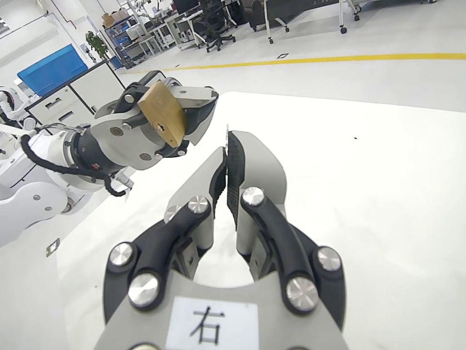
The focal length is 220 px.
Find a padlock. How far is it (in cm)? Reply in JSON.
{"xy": [161, 118], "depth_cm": 16.2}
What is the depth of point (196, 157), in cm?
47.9
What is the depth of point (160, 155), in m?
0.216
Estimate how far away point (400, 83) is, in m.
1.435
